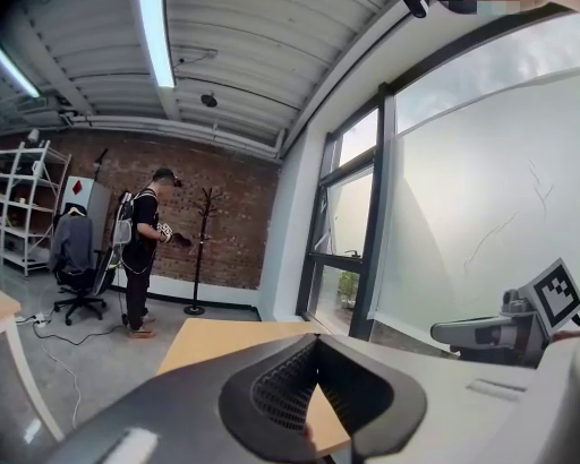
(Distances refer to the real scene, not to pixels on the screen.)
Query: dist pixel (339, 301) to pixel (186, 224)?
Result: ~2.41 metres.
Query: Pixel (329, 278) is how far from the camera?
Result: ~1.70 metres.
Query: In terms of distance from the camera, does pixel (440, 185) exceed pixel (186, 224)? Reply YES or NO.
Result: NO.
Query: camera to pixel (301, 117) distance pls
Result: ~1.94 metres.
Query: Tell me the distance from the viewpoint to pixel (339, 301).
Result: ~1.46 metres.
Query: I want to know how far pixel (269, 202) is from the camera.
Result: ~2.89 metres.
